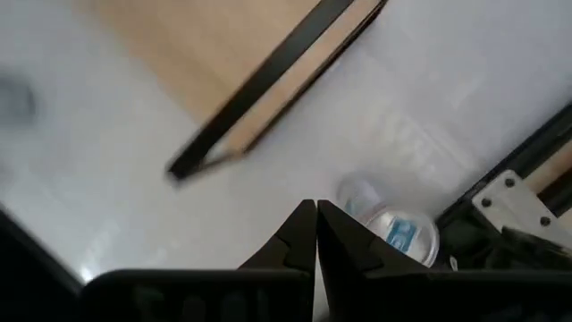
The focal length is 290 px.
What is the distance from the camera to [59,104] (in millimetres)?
329

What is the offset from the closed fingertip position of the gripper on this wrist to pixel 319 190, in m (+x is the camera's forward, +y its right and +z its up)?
(0.213, 0.020, -0.013)

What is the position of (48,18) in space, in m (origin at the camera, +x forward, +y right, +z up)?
(0.319, -0.272, 0.160)

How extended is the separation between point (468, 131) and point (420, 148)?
5.3 cm

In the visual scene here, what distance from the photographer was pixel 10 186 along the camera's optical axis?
345 mm

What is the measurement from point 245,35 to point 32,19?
0.258m

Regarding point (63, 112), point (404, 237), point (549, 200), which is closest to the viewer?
point (404, 237)

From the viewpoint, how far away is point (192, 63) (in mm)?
270

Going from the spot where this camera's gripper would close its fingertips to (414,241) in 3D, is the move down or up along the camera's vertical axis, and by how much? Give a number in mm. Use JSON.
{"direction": "down", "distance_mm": 33}

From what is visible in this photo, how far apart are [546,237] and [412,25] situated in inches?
10.02

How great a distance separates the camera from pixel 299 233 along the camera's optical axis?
0.248 ft

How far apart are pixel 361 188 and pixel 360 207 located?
2.2 centimetres

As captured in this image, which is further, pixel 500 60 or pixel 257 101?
pixel 500 60

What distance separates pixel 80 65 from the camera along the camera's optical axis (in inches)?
12.73

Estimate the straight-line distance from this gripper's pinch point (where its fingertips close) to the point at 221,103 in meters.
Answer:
0.197

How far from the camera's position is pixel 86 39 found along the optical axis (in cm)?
32.0

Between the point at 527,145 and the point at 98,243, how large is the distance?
0.495 meters

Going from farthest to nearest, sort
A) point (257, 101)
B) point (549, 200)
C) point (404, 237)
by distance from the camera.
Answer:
point (549, 200) > point (404, 237) > point (257, 101)

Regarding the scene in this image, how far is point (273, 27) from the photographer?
0.858ft

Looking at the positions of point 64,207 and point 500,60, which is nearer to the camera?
point 500,60

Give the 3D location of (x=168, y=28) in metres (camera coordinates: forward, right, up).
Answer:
(0.267, -0.115, 0.125)

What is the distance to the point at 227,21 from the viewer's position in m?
0.263

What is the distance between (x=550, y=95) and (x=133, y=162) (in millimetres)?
460

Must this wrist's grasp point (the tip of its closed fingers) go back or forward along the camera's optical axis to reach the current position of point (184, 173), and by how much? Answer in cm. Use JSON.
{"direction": "forward", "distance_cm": 3.7}

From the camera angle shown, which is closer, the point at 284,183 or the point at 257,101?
the point at 257,101

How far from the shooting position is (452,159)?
1.015 feet

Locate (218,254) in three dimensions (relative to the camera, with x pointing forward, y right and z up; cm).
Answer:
(33.7, -8.6, -10.8)
